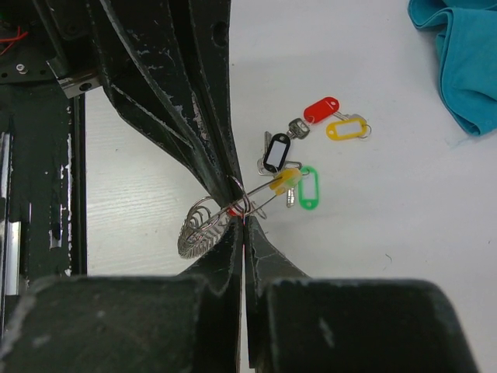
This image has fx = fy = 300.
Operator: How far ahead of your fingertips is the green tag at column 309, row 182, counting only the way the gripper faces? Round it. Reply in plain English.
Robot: Around 13 cm forward.
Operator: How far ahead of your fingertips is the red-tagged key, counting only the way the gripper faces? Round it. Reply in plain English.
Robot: Around 22 cm forward.
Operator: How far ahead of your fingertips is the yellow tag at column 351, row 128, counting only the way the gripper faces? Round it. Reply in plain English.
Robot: Around 20 cm forward.
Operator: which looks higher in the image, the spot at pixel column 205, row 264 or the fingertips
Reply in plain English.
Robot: In the image, the fingertips appear higher than the spot at pixel column 205, row 264.
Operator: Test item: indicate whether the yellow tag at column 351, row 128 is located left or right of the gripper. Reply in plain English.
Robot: Right, no doubt.
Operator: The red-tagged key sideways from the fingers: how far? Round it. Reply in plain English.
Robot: 10 cm to the right, roughly.
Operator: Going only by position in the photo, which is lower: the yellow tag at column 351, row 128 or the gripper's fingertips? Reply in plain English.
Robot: In the photo, the gripper's fingertips appear lower than the yellow tag at column 351, row 128.
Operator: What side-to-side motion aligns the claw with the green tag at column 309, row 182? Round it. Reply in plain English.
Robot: It comes to 7 cm to the right.
